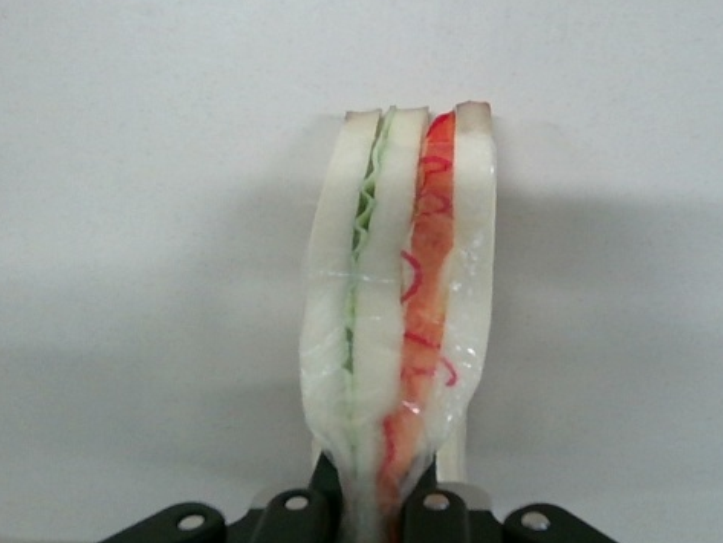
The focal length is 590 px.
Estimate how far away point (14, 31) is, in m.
0.186
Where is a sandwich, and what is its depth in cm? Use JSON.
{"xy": [399, 335], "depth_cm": 12.6}
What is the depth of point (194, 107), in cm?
19.6
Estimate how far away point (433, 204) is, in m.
0.142
